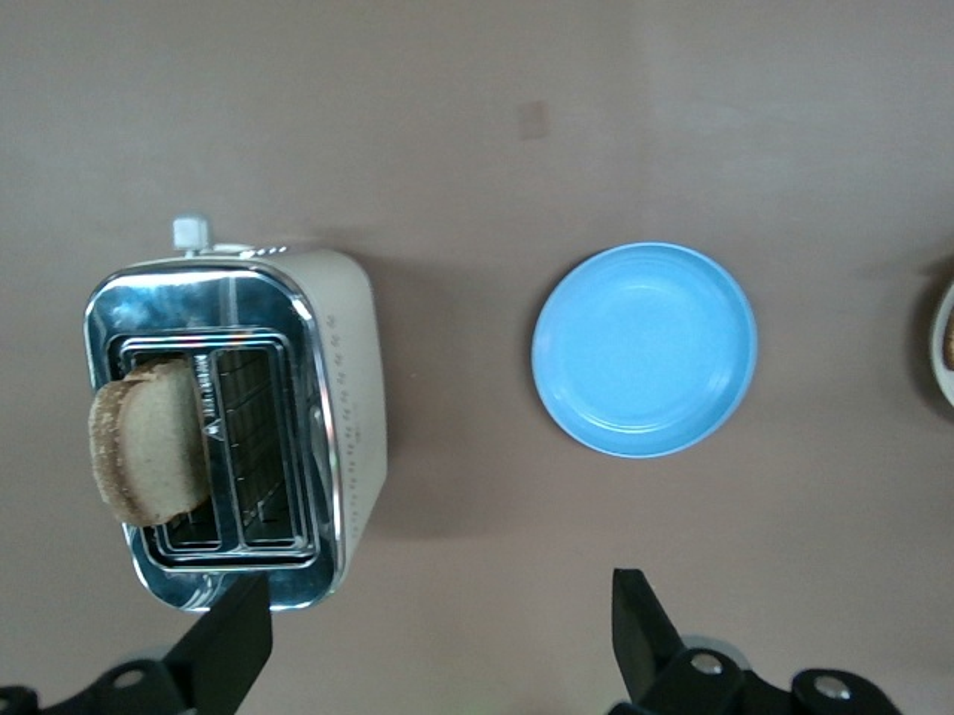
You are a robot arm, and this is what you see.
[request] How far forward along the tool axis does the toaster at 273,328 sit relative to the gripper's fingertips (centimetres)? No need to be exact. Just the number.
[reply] 19
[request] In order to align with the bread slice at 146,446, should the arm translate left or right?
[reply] left
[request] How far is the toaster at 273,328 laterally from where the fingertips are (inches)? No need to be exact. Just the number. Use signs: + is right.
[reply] -5
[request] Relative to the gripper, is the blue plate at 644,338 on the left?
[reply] no
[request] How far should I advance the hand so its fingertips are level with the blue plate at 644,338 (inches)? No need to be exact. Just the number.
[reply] 15
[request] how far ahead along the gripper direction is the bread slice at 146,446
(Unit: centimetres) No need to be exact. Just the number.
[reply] 18
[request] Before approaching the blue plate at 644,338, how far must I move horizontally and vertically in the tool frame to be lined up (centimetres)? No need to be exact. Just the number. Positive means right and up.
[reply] (16, 5)
